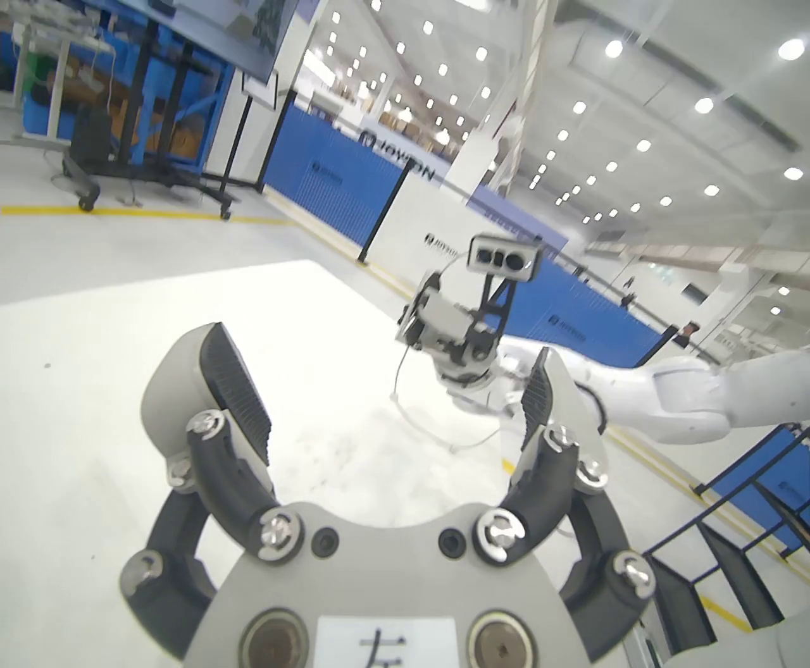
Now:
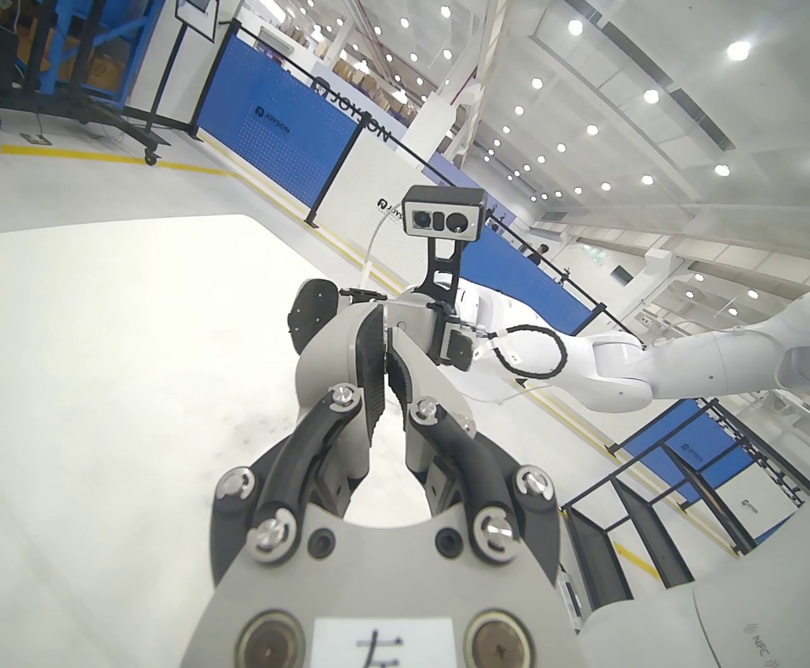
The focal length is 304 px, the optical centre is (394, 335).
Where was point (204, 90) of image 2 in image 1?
[268, 152]
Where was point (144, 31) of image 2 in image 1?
[216, 105]
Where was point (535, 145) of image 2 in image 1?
[582, 166]
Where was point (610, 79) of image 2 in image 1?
[657, 94]
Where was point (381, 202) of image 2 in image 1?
[428, 237]
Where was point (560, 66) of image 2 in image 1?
[602, 88]
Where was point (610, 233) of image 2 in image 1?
[676, 249]
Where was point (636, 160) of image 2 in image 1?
[696, 171]
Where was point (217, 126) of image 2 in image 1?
[280, 182]
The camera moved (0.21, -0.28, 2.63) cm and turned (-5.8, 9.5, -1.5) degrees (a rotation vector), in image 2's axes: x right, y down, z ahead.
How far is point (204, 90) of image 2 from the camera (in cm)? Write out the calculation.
Match in image 1: (268, 152)
Lens distortion: too large to triangulate
Depth ~ 284.1 cm
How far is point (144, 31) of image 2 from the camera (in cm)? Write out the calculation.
Match in image 1: (216, 105)
Lens distortion: too large to triangulate
Depth ~ 199.8 cm
